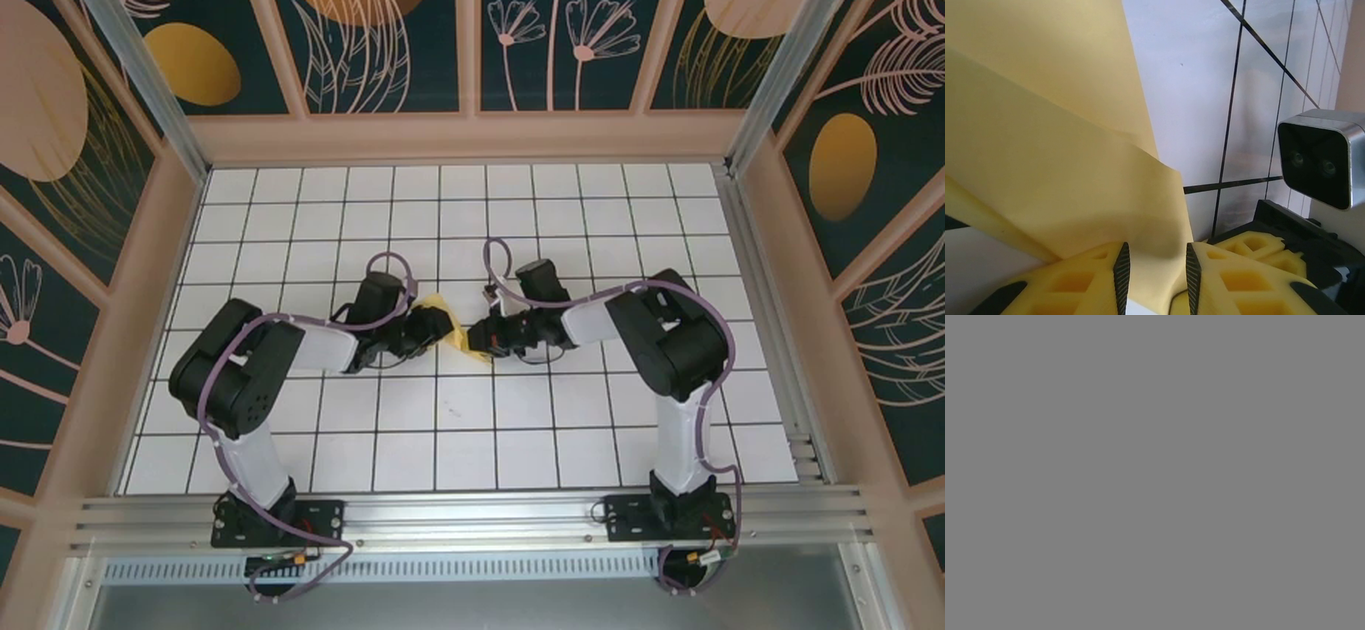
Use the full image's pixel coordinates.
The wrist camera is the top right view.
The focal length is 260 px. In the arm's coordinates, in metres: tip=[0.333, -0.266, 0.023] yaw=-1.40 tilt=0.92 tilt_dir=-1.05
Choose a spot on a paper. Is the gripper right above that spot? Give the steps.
Paper: pixel (1043, 131)
Going straight down, the gripper lands at: (1136, 244)
Offset right in the picture ≈ -0.034 m
Offset up in the picture ≈ 0.045 m
Picture right, in the arm's axes = (cos(yaw), sin(yaw)) = (cos(-1.40), sin(-1.40)) = (0.170, -0.985)
Picture up, in the arm's axes = (-sin(yaw), cos(yaw)) = (0.985, 0.170)
Move = offset right × picture right + offset up × picture up = -0.034 × (0.170, -0.985) + 0.045 × (0.985, 0.170) = (0.039, 0.041) m
Target = tip + move = (0.333, -0.266) + (0.039, 0.041) = (0.372, -0.225) m
Length of the move = √(0.039² + 0.041²) = 0.057 m
Lined up (within 0.02 m)? 0.057 ≥ 0.02, so no
